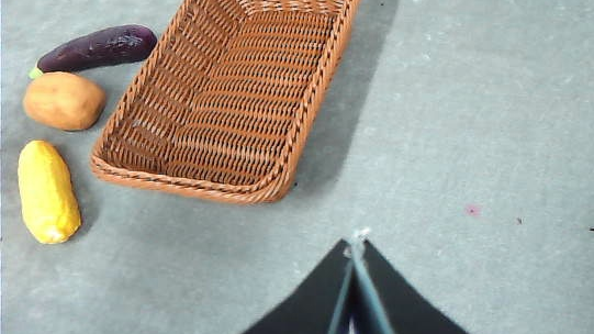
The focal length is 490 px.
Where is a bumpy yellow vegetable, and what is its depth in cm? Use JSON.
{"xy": [47, 191], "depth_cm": 45.7}
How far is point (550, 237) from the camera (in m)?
0.377
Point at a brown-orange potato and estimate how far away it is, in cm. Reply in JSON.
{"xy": [65, 101], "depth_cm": 50.6}
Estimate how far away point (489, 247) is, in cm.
38.1
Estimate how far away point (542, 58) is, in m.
0.467
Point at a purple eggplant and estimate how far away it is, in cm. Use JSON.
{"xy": [97, 48], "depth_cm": 56.7}
